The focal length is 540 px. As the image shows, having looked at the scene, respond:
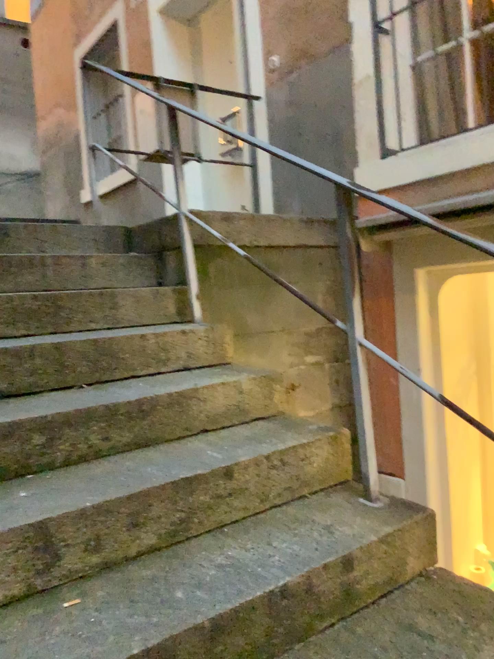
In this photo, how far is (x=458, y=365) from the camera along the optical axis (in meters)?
2.96

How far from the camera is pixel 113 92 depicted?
342 centimetres

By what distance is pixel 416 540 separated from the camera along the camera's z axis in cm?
152

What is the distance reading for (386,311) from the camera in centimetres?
293

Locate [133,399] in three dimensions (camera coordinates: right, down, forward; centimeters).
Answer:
(-35, 24, 168)

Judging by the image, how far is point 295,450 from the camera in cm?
165

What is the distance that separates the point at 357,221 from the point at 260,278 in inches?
23.6

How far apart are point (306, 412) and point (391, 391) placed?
47cm

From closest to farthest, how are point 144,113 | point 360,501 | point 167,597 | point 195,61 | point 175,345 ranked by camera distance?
point 167,597, point 360,501, point 175,345, point 144,113, point 195,61

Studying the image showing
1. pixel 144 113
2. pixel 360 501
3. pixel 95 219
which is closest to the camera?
pixel 360 501

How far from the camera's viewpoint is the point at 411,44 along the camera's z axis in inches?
120

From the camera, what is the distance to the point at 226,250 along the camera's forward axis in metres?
2.55

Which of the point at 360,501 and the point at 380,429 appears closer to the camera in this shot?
the point at 360,501

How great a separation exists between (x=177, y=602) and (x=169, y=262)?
1.72m

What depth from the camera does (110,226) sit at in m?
2.90

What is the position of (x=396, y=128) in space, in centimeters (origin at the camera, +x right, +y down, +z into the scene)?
(86, -111, 313)

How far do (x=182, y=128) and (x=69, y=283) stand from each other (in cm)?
205

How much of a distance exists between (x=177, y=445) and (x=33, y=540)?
55 cm

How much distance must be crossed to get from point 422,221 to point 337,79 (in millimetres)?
1209

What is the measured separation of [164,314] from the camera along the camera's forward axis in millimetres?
2416

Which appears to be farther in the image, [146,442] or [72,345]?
[72,345]

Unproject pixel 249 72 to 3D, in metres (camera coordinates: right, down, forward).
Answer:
(0.02, -1.68, 3.66)
